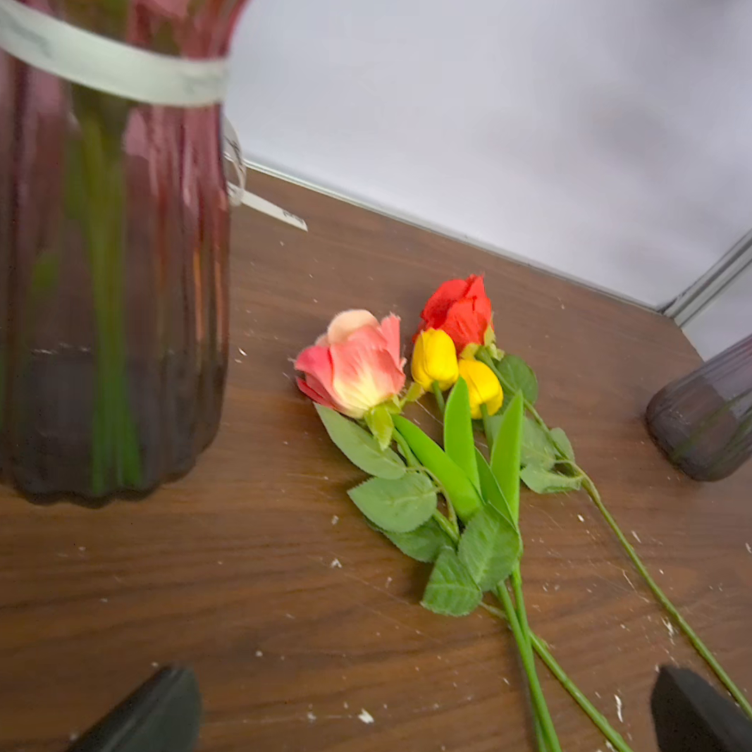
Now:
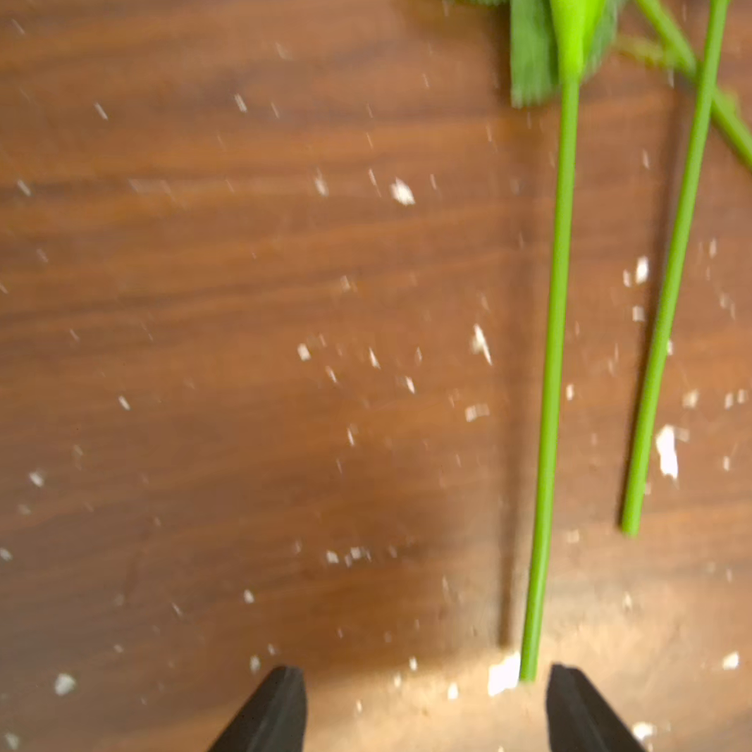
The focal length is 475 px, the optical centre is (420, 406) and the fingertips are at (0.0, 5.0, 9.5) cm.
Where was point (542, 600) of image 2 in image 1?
out of view
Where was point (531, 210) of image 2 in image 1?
[447, 723]
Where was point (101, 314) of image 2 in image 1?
out of view
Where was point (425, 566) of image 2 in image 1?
out of view
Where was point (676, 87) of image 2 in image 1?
[511, 630]
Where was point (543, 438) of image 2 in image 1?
out of view
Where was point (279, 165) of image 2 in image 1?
[281, 700]
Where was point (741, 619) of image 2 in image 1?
out of view
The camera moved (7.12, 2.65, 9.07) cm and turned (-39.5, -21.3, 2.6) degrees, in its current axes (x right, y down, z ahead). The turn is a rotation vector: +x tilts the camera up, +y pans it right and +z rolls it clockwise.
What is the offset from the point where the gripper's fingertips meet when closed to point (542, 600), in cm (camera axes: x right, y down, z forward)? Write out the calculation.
Match in image 1: out of view, so can't triangulate
Estimated depth ≈ 14.0 cm
Right of the camera ≈ 3.6 cm
Down from the camera ≈ 5.3 cm
From the fingertips = (right, down, depth) - fingertips = (3.6, 5.3, 14.0) - (0.0, 5.0, 9.5) = (3.6, 0.3, 4.5) cm
Would the fingertips close on that exact spot? no
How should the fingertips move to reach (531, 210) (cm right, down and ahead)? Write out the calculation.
Match in image 1: (447, 723)
Lens distortion: small, but non-square pixels can throw off triangulation
Estimated depth ≈ 15.2 cm
Right of the camera ≈ 3.6 cm
Down from the camera ≈ -5.9 cm
From the fingertips = (right, down, depth) - fingertips = (3.6, -5.9, 15.2) - (0.0, 5.0, 9.5) = (3.6, -10.9, 5.7) cm
Would the fingertips close on that exact spot? no
